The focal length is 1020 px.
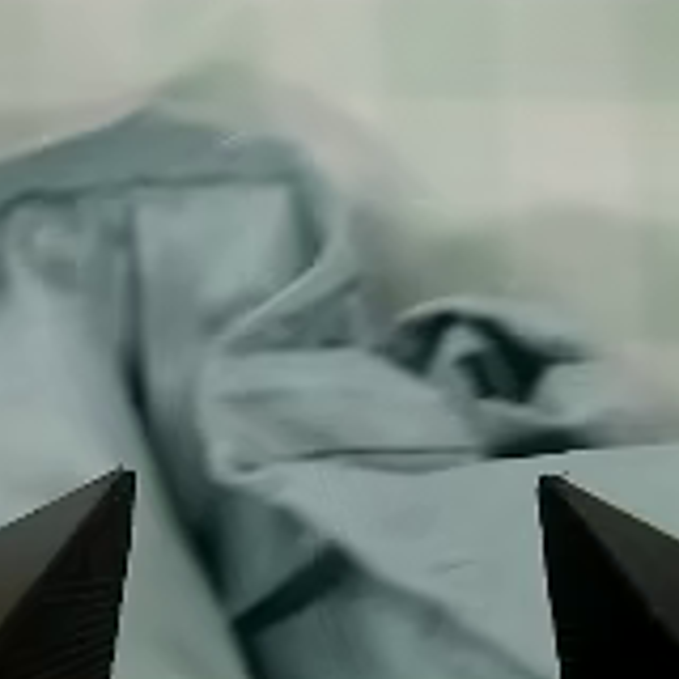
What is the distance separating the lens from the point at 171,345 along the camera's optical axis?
1.050ft

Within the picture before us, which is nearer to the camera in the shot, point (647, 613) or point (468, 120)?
point (647, 613)

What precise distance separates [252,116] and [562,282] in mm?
115

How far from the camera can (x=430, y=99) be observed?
33.2 centimetres

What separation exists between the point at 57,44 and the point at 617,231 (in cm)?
20.0

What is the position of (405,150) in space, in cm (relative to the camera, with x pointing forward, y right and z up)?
(33.1, 2.1, 6.1)

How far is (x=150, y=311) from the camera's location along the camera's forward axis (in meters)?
0.323

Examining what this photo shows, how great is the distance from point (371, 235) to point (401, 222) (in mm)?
10

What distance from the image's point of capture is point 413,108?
1.090 ft

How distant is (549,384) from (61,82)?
19.4 cm

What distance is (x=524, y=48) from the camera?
0.328m

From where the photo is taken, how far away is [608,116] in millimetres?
322

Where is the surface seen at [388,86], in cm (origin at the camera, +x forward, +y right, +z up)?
(33.4, 1.6, 8.3)

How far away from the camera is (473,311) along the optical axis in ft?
1.023

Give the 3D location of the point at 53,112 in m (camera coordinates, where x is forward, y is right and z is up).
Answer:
(0.353, -0.099, 0.078)

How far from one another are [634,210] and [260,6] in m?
0.141

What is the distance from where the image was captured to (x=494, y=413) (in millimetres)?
307

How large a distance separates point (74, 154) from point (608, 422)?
0.193m

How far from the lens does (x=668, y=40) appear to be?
321mm

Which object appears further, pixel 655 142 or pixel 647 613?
pixel 655 142
